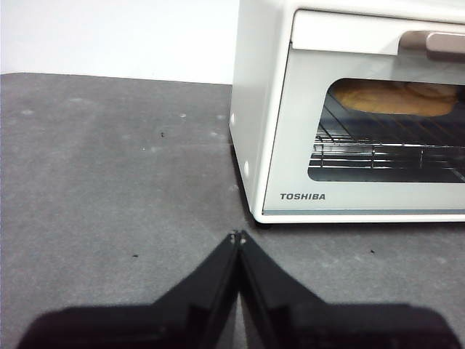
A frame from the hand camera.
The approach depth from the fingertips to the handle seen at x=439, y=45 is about 11.7cm.
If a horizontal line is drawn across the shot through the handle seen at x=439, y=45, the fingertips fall below it.
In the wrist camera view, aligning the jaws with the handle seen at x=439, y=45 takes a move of 12.5cm right and 7.4cm up.
